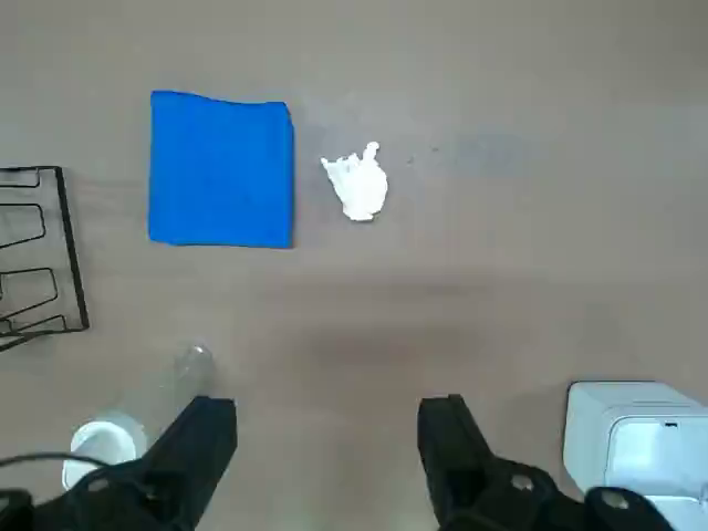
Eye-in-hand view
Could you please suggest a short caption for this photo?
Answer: Gripper above a sparsely scattered surface
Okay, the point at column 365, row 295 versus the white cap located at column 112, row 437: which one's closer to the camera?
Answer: The white cap located at column 112, row 437.
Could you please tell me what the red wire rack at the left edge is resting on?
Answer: The rack is black; it's on a grey-brown surface.
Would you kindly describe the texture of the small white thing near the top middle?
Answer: Crumpled and wrinkled
